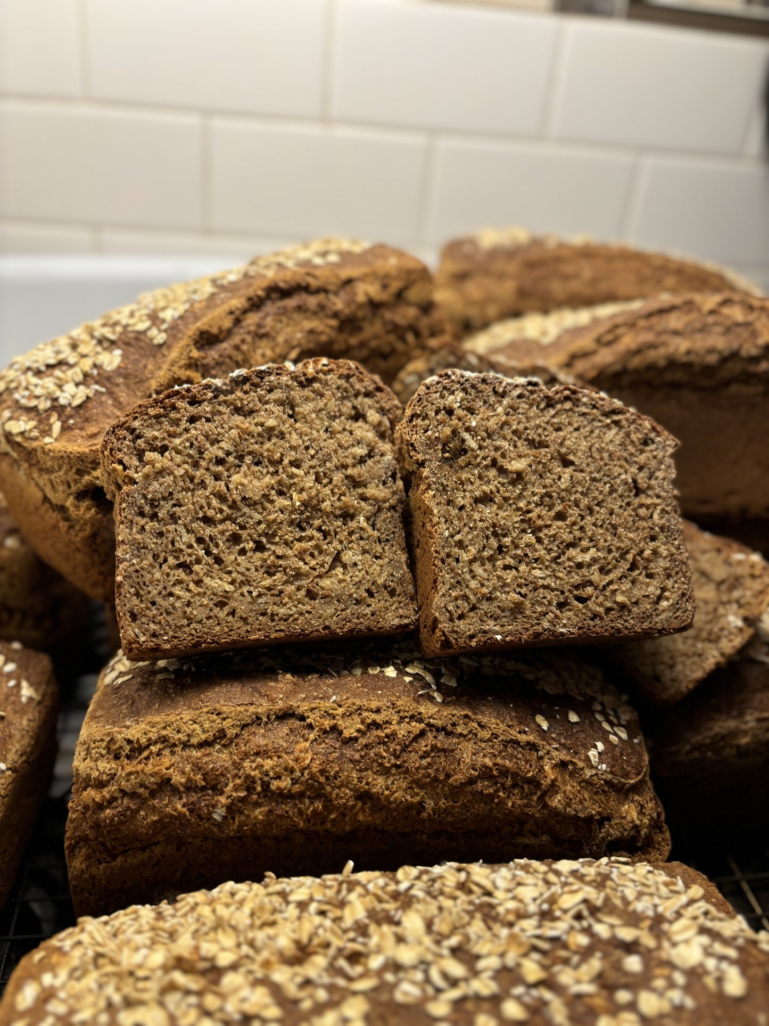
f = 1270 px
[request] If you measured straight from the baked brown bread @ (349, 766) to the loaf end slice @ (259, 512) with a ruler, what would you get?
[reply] 8.9 centimetres
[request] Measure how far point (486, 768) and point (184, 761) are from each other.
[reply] 9.9 centimetres
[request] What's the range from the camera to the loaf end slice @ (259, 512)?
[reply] 42.6 centimetres
